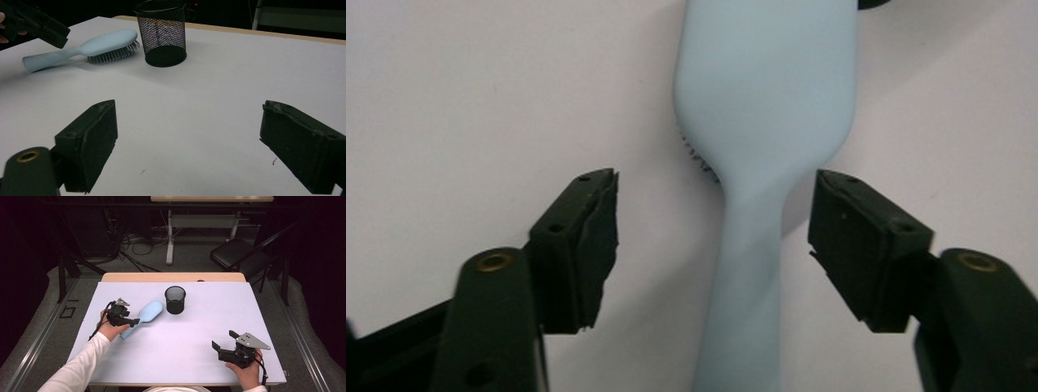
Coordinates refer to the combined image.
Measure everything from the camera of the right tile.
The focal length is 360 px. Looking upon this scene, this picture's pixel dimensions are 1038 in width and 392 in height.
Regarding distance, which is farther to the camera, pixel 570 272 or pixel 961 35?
pixel 961 35

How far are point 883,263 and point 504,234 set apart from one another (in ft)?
0.45

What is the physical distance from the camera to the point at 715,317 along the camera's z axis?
117 millimetres

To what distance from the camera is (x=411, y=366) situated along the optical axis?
6.0cm

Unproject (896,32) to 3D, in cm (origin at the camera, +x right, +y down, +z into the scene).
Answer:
(11.3, -9.1, 19.3)

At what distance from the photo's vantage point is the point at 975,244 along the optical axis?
15.4cm

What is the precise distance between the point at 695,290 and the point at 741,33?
0.10 meters

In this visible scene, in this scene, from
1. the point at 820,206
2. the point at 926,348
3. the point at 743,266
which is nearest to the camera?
the point at 926,348

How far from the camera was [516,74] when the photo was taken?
6.85 inches

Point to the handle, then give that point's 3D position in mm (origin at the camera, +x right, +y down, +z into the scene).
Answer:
[749, 270], at (20, 25, 119)

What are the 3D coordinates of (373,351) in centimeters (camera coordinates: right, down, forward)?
(-5.4, 2.7, 6.0)

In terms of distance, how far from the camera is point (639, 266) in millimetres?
144

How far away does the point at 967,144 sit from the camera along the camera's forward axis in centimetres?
17.1

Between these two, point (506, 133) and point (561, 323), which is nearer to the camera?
point (561, 323)

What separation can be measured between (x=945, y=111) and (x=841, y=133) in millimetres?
87

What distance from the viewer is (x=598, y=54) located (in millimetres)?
180

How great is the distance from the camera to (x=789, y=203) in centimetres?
15.6

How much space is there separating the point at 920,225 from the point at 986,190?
0.407 ft
